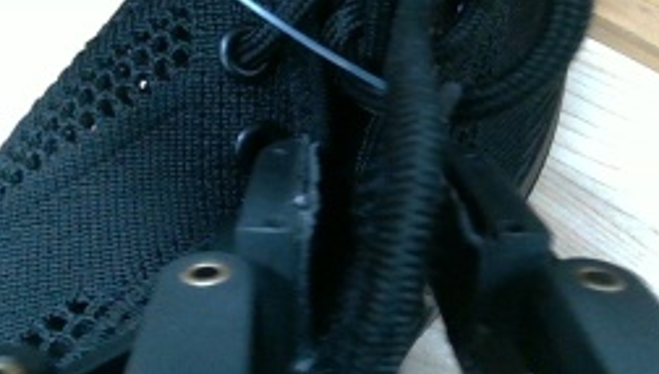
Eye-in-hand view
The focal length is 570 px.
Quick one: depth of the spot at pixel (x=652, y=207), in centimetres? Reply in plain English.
The spot at pixel (x=652, y=207) lies at roughly 16.2 centimetres from the camera.
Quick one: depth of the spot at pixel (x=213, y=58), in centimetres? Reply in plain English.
The spot at pixel (x=213, y=58) lies at roughly 10.5 centimetres from the camera.
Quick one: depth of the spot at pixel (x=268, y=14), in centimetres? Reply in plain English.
The spot at pixel (x=268, y=14) lies at roughly 10.1 centimetres from the camera.
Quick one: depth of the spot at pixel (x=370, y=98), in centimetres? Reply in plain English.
The spot at pixel (x=370, y=98) lies at roughly 9.8 centimetres from the camera.
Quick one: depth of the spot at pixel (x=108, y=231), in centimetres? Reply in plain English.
The spot at pixel (x=108, y=231) lies at roughly 10.3 centimetres from the camera.
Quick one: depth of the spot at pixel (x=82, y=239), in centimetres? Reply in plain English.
The spot at pixel (x=82, y=239) lies at roughly 10.3 centimetres from the camera.
